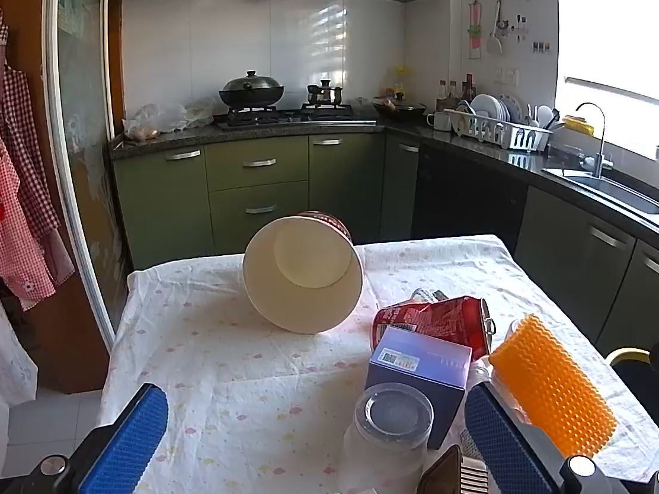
the dotted white cloth at pixel (219, 390) distance to camera (mm)	344
the tipped paper noodle cup measured width (mm)	132
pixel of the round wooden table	Round wooden table not visible
crushed red can in view	Yes
depth at the purple box (mm)	255
